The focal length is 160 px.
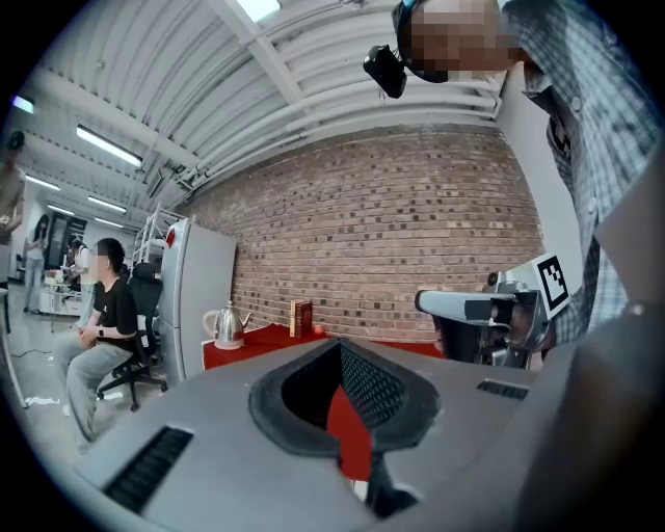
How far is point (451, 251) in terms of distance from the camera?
0.858 metres

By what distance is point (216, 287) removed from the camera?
1.203 m

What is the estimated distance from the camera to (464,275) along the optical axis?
80.9 cm

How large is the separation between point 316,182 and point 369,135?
2.194 ft

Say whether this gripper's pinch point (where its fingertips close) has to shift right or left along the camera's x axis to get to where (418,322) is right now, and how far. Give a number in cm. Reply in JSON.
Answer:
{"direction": "right", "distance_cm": 50.8}

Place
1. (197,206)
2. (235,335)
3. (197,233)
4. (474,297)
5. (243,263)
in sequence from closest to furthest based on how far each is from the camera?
1. (474,297)
2. (235,335)
3. (197,233)
4. (243,263)
5. (197,206)

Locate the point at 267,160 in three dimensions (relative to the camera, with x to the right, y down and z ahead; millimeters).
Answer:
(-789, -1228, 1581)

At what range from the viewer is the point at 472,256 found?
0.807 metres

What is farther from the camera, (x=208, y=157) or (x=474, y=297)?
(x=208, y=157)

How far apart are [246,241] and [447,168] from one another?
73.76 inches

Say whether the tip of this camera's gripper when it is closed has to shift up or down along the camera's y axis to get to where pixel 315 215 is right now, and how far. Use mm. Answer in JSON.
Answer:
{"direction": "up", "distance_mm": 444}

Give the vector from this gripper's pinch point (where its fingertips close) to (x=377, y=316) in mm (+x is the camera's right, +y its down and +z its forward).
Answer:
(269, 281, 847)

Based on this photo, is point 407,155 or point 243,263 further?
point 243,263

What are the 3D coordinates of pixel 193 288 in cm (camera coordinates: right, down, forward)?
(-112.2, 19.4, 100.2)

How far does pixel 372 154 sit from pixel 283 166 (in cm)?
92.1

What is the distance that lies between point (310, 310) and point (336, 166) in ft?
3.926

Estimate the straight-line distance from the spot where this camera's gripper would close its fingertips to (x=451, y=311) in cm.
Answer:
11.0

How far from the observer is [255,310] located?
4.251 ft

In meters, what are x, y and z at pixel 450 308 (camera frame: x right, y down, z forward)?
(0.115, 0.044, 0.133)

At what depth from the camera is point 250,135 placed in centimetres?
124.1

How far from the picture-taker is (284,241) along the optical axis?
1.288m

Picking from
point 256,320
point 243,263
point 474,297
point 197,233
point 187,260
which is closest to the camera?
point 474,297

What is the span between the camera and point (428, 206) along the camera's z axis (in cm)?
94.2

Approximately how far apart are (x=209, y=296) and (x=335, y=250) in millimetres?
1142

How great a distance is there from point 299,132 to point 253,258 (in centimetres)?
132.4

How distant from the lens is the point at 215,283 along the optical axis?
119.4 cm
